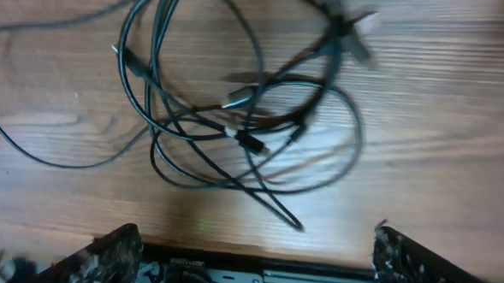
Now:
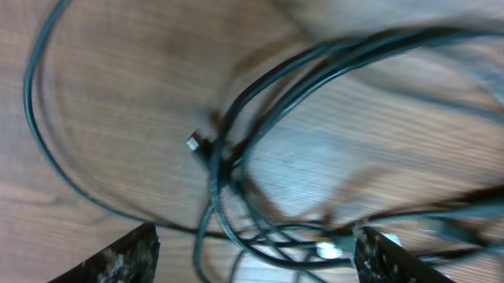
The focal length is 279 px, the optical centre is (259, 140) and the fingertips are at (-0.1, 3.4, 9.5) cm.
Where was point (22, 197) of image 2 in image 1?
[58, 121]
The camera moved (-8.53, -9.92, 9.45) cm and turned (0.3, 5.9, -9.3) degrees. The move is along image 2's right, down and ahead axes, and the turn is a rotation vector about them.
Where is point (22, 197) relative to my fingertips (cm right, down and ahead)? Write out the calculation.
In image 1: (58, 121)
Lens distortion: small
With the camera's turn undone = (58, 121) rotated by (-0.3, -5.9, 9.3) degrees = (17, 84)
Parallax in y = 84 − 197 = -113 px
Pixels from centre = 84 − 140 = -56 px
Depth = (focal length × move down − pixels from centre × move ahead) ÷ parallax = (279 × (-9.92) − (-56) × 9.45) ÷ (-113) = (-2767.68 − (-529.2)) ÷ (-113) = -2238.48 ÷ (-113) = 19.8 cm
Right of the camera ≈ -17.0 cm
Down from the camera ≈ 4.0 cm
Offset = (right, down, depth) − fingertips = (-17.0, 4.0, 19.8) − (-0.1, 3.4, 9.5) = (-16.9, 0.6, 10.3) cm
Between the fingers? no
